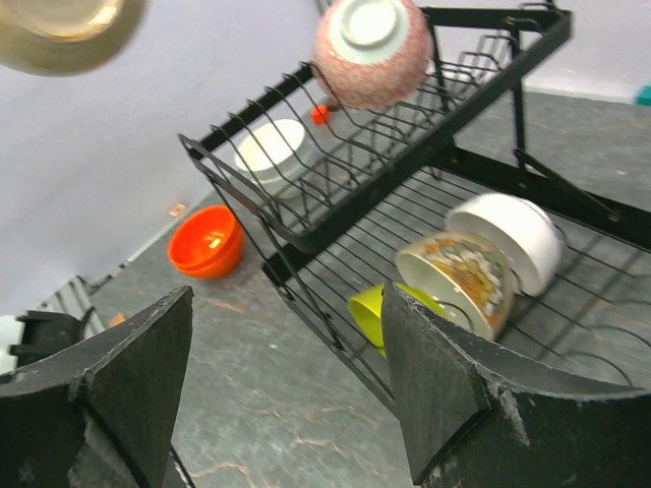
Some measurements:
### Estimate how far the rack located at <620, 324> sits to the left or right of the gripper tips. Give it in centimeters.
30.0 centimeters right

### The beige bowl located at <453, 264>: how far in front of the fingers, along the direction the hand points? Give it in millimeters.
about 137 millimeters

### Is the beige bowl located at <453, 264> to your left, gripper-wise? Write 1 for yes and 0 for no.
0

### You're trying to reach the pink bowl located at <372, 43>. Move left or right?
right

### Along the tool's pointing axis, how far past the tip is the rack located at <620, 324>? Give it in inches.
about 4.4 inches

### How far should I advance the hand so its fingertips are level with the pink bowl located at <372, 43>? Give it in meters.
about 0.287 meters

